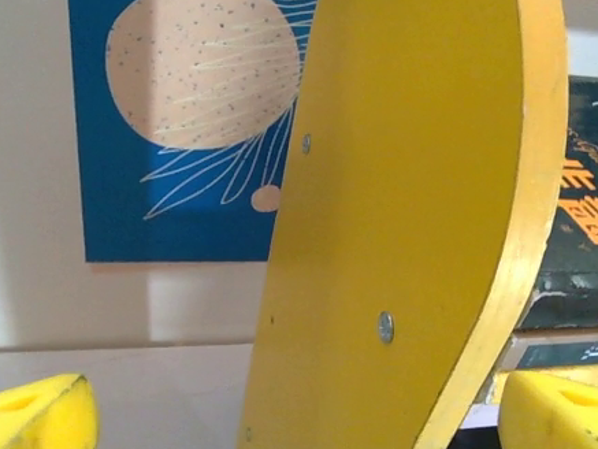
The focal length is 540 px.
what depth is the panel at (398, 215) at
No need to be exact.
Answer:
Depth: 178mm.
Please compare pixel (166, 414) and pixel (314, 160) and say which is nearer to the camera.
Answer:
Pixel (314, 160).
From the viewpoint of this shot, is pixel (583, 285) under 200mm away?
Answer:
Yes
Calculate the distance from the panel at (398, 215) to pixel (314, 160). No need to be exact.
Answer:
About 98mm, straight-line.
